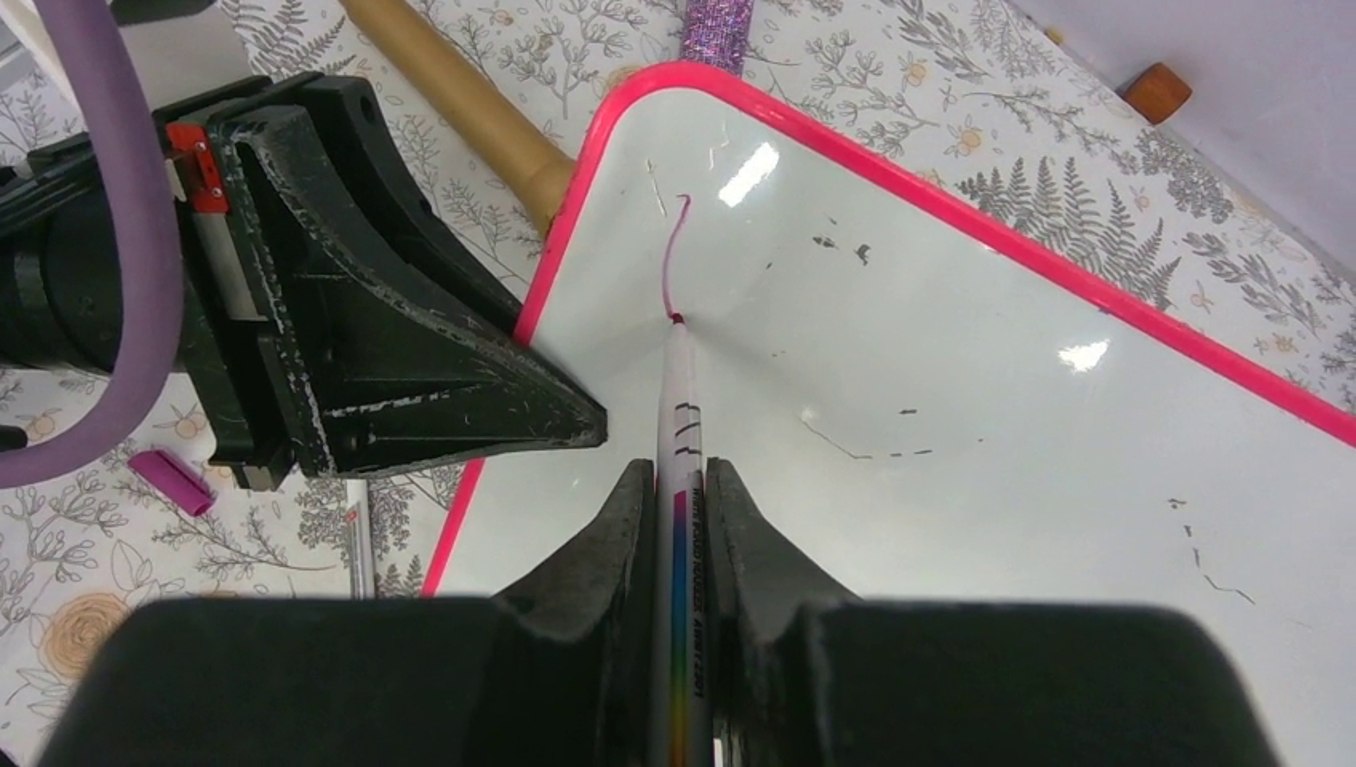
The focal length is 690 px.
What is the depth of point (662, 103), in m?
0.17
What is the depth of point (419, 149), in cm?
40.0
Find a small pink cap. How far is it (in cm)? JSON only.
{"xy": [157, 467], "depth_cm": 33.6}
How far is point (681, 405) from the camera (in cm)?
15.8
